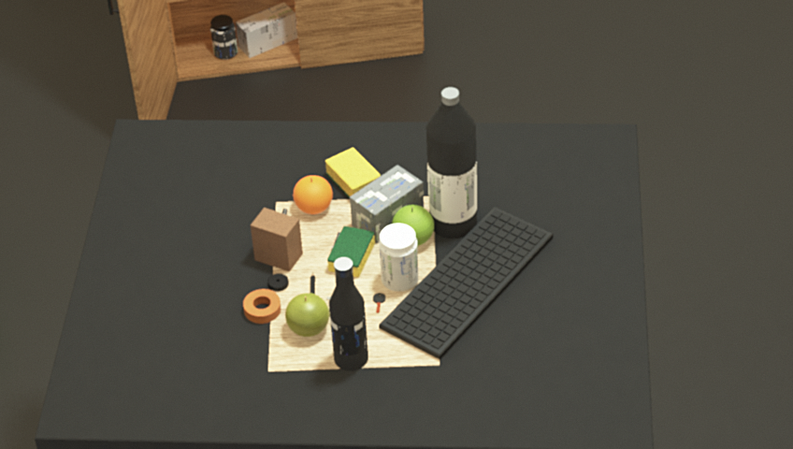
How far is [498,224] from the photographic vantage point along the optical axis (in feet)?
11.02

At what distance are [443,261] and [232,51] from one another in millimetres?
2061

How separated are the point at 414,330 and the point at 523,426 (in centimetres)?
27.1

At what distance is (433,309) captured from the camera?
3.21 m

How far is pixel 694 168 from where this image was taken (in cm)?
484.0

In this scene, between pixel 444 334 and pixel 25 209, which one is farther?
pixel 25 209

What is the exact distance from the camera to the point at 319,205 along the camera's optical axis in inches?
133.12

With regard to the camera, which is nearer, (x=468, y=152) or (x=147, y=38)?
(x=468, y=152)

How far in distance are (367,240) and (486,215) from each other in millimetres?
230

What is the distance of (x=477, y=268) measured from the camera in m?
3.28

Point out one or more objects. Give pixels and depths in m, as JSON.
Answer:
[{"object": "sponge", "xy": [353, 248], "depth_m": 3.307}, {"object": "jar", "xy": [398, 257], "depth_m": 3.201}]

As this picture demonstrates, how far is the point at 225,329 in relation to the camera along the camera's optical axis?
3.22 meters

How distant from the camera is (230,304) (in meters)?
3.26

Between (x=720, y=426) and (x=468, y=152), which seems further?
(x=720, y=426)

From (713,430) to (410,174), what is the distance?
1225mm

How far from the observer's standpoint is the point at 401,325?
125.52 inches

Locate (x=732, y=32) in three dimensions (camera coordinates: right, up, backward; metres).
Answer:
(0.959, 0.548, -5.242)

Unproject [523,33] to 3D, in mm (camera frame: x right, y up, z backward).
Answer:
(364, 549, -5276)
